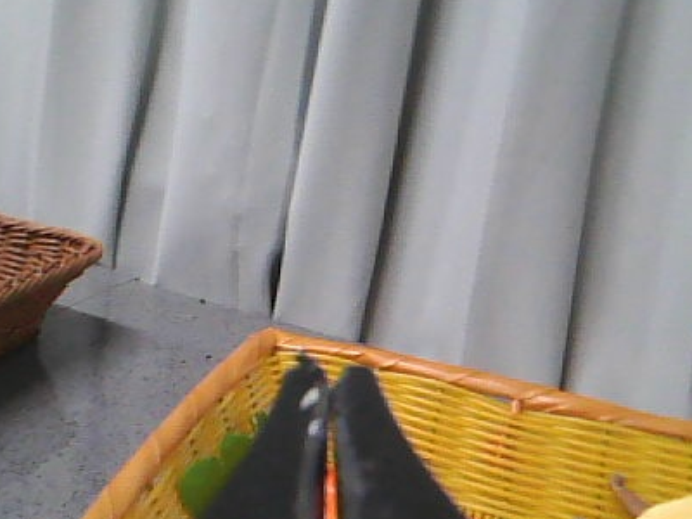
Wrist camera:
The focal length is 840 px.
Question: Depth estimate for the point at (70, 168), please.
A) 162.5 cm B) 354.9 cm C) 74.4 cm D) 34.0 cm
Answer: C)

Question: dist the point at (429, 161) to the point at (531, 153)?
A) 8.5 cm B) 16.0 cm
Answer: A)

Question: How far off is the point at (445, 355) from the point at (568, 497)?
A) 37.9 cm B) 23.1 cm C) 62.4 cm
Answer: B)

